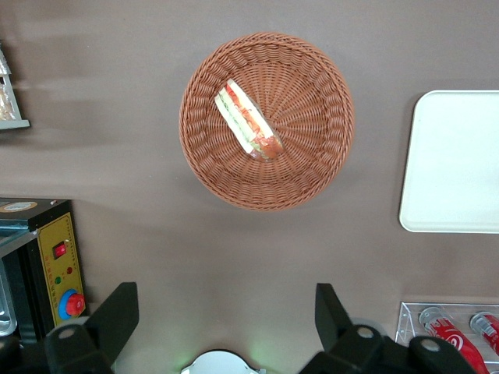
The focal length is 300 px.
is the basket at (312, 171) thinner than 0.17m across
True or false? False
